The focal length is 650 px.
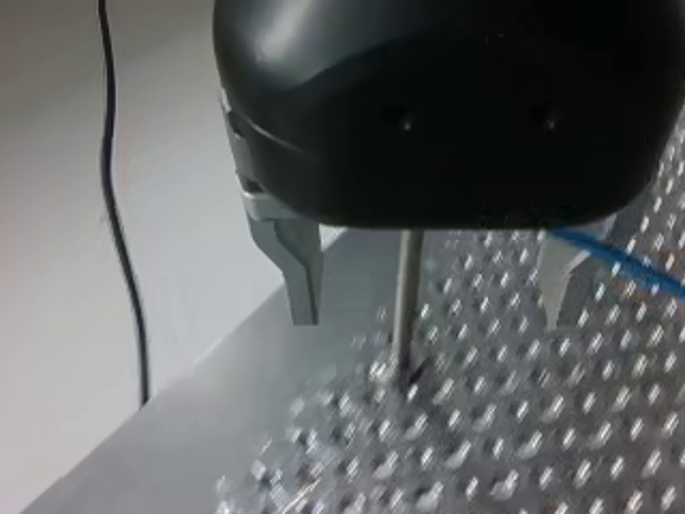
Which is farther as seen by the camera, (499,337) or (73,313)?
(73,313)

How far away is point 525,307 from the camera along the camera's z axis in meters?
0.295

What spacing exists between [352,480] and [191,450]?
2.44 inches

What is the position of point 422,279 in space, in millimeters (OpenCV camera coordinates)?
(39, 11, 310)

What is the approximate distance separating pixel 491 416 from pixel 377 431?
0.151ft

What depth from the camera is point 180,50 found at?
49.6 cm

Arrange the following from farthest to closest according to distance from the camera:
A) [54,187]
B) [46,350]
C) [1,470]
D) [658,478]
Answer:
[54,187], [46,350], [1,470], [658,478]

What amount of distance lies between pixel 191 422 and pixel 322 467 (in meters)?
0.055

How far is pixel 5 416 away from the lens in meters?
0.293

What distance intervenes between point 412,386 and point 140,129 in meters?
0.254

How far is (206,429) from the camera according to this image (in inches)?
10.06

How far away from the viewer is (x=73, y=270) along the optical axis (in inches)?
13.76

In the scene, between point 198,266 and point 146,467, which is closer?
point 146,467

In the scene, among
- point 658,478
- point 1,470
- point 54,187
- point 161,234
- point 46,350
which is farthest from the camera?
point 54,187

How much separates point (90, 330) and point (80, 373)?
0.077ft

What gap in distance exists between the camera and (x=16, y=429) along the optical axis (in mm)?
288

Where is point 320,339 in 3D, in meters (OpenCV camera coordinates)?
(-0.010, 0.036, 0.286)

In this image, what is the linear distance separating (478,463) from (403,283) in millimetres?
74

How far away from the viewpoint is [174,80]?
1.518ft

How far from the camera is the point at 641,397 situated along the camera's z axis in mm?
260

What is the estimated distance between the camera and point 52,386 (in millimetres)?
303

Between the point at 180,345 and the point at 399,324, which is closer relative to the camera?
the point at 399,324

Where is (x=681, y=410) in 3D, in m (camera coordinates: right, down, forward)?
(0.138, 0.062, 0.255)
